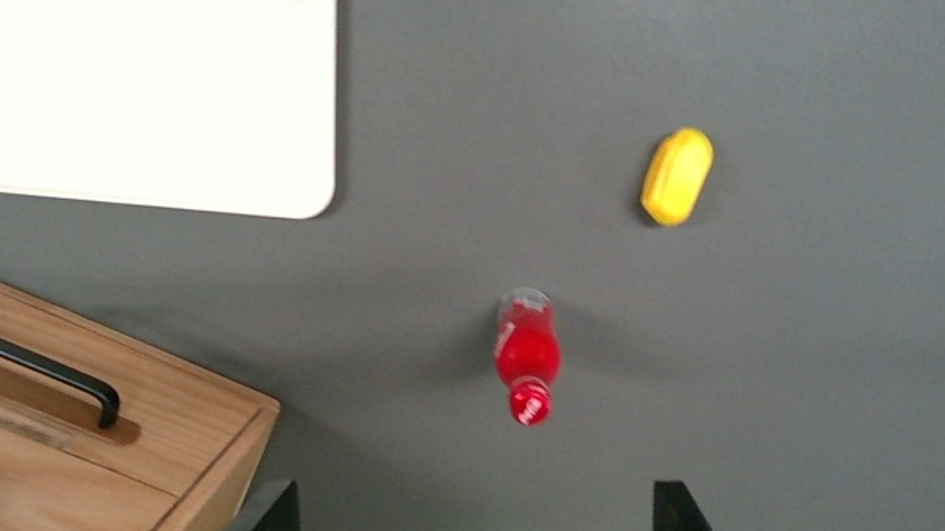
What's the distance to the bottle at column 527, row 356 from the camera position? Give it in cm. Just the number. 44.4
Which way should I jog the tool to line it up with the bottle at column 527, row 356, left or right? right
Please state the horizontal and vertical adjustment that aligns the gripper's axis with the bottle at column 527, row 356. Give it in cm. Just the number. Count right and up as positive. (2.3, -3.6)
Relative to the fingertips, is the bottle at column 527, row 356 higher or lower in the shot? higher
